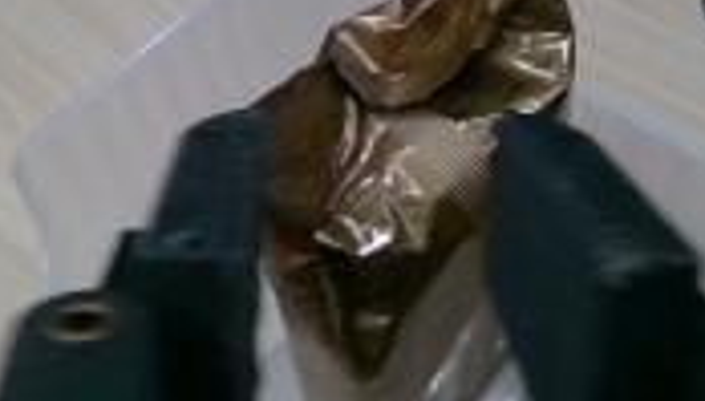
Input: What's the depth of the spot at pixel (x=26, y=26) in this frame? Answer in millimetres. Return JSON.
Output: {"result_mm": 418}
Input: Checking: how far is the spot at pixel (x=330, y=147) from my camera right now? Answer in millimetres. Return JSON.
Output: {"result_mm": 150}
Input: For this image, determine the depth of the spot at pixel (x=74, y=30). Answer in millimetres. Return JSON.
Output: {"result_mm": 413}
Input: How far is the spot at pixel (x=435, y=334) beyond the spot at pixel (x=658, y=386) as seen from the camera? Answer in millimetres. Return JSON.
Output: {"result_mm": 95}
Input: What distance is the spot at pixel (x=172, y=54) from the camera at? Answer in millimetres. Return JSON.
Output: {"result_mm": 304}
